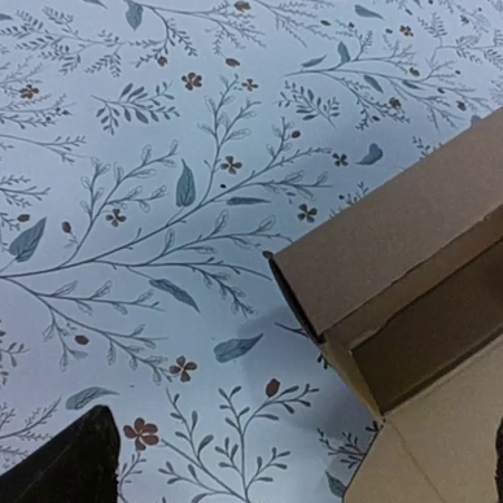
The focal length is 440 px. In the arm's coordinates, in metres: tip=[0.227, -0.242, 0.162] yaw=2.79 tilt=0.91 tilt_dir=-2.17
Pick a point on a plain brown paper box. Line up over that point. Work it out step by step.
Plain brown paper box: at (480, 288)
Where the gripper would land: (223, 417)
Error right in the picture ≈ 0.127 m
Error up in the picture ≈ 0.069 m
Picture right, in the arm's axes = (cos(yaw), sin(yaw)) = (cos(2.79), sin(2.79)) = (-0.939, 0.344)
Picture up, in the arm's axes = (-sin(yaw), cos(yaw)) = (-0.344, -0.939)
Move = error right × picture right + error up × picture up = 0.127 × (-0.939, 0.344) + 0.069 × (-0.344, -0.939) = (-0.143, -0.021) m
Goal = tip + move = (0.227, -0.242) + (-0.143, -0.021) = (0.084, -0.263) m
Length of the move = √((-0.143)² + (-0.021)²) = 0.145 m
Lined up before moving (within 0.02 m)? 0.145 ≥ 0.02, so no
